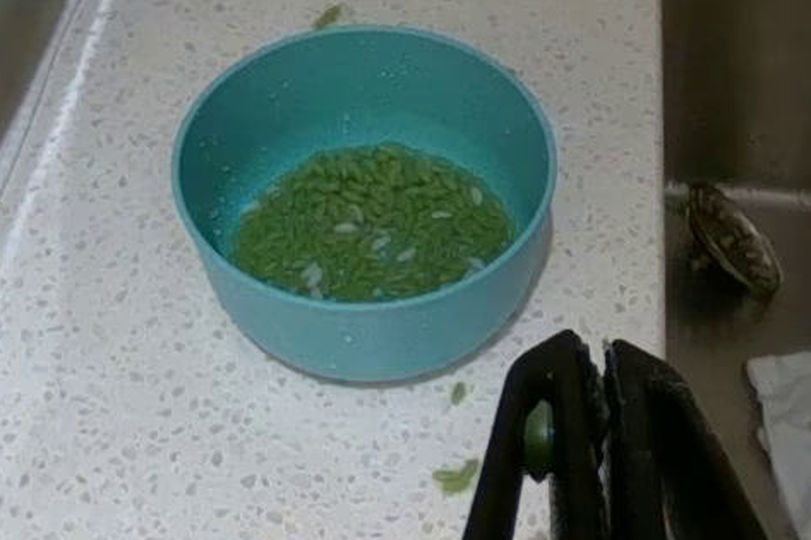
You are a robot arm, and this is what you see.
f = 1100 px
**Question:** Any idea how wide the teal bowl located at <345, 84> is, in cm? Leave out the unit.
**Answer:** 10.4

